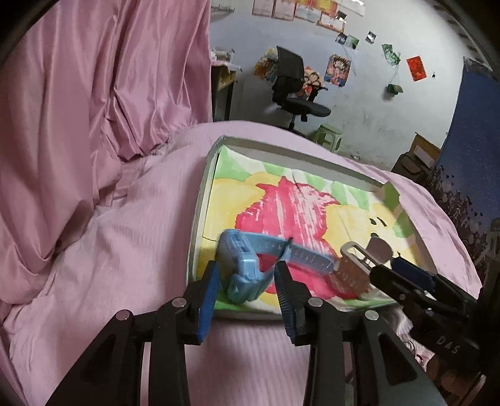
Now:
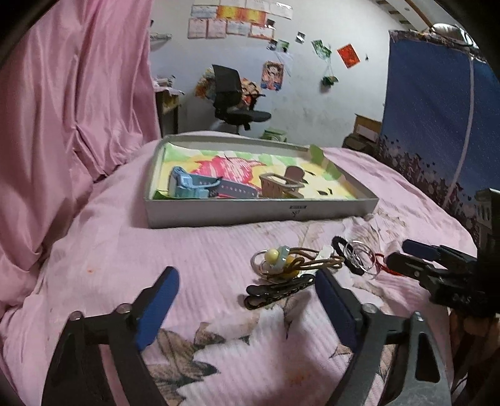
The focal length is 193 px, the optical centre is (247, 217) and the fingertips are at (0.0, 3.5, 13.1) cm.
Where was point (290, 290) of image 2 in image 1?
out of view
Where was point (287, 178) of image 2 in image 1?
[370, 255]
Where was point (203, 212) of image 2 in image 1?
[270, 320]
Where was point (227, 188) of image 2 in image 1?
[299, 256]
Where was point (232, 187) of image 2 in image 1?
[305, 256]
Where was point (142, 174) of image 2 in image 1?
[183, 199]
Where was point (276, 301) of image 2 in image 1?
out of view
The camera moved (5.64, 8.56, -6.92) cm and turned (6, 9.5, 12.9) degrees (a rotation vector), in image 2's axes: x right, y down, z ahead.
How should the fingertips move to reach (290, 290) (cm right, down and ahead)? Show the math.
Same point in image 1: out of view, so can't triangulate
Depth ≈ 12.2 cm
Right of the camera ≈ 2.9 cm
Down from the camera ≈ 4.9 cm
From the fingertips = (right, down, depth) - fingertips = (2.9, 4.9, 12.2) - (0.0, 3.5, 13.1) = (2.9, 1.4, -0.9) cm
Would closing now pinch that exact spot? maybe
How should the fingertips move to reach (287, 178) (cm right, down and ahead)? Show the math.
Same point in image 1: (370, 255)
Lens distortion: noticeable, but triangulation still works here
With the camera's turn undone = (370, 255) rotated by (-6, -9.5, -12.9) degrees = (338, 249)
Shift in y = 249 - 178 = 71 px
Pixels from centre = 249 - 217 = 32 px
Depth = (focal length · move down - pixels from centre · move ahead) / shift = (193 · 8.56 - 32 · (-6.92)) / 71 = (1652.08 - (-221.44)) / 71 = 1873.52 / 71 = 26.4 cm
Right of the camera ≈ 5.6 cm
Down from the camera ≈ -5.5 cm
From the fingertips = (right, down, depth) - fingertips = (5.6, -5.5, 26.4) - (0.0, 3.5, 13.1) = (5.6, -9.0, 13.3) cm
Would closing now pinch that exact spot? no
